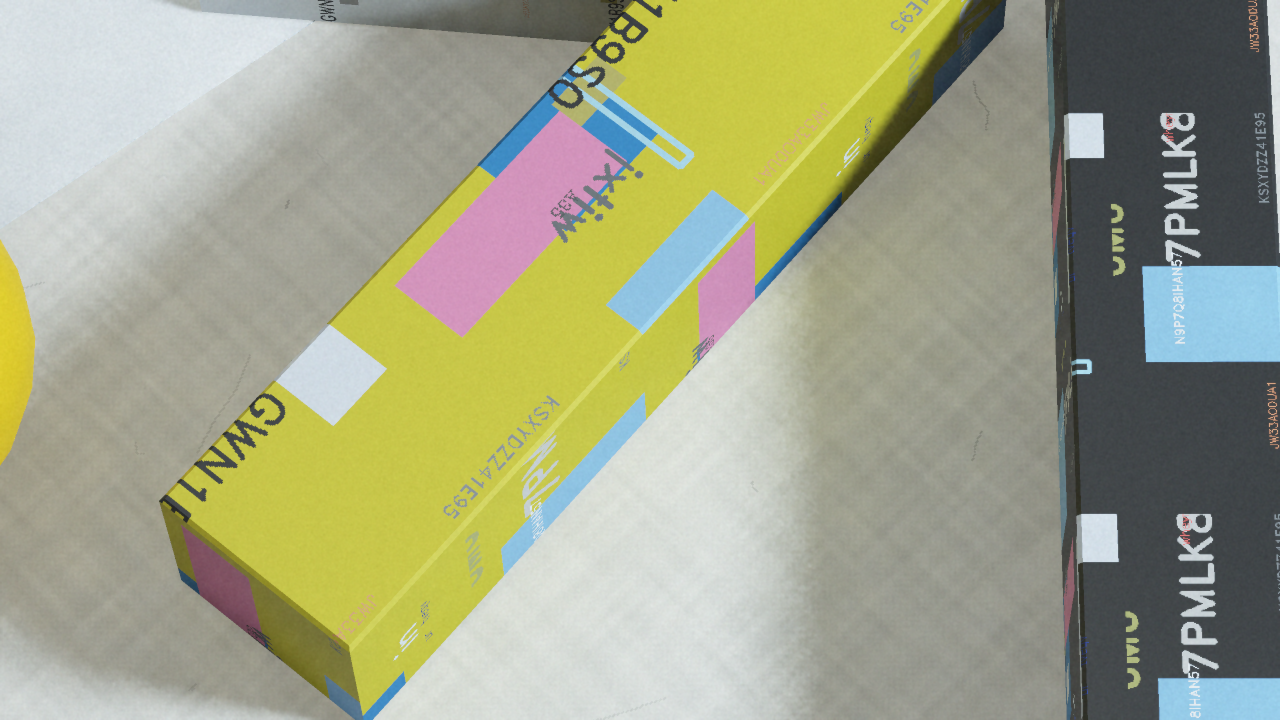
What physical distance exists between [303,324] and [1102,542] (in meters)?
0.16

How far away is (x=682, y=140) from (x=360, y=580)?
0.336ft

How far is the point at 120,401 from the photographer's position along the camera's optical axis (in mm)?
933

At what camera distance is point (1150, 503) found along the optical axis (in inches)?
34.40

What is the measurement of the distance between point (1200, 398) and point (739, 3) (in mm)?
115

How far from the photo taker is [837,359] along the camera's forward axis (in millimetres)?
934

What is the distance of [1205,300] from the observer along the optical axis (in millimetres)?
890

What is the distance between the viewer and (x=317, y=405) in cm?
88.9

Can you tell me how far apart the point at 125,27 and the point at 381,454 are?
0.413 ft

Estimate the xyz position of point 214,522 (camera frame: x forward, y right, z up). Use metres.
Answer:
(0.880, -0.075, -0.029)

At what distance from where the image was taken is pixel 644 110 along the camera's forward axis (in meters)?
0.91

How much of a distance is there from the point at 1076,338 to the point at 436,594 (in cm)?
12.2

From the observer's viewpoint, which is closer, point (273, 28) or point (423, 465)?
point (423, 465)

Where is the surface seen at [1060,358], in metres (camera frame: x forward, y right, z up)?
(0.918, 0.077, 0.000)

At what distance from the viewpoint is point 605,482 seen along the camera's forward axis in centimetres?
92.4

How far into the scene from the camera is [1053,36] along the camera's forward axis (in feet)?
3.07

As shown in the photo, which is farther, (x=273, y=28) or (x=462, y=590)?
(x=273, y=28)

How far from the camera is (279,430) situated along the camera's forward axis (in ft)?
2.91

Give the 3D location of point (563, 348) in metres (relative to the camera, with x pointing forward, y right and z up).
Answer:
(0.892, -0.014, 0.002)

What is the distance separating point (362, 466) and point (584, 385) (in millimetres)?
42
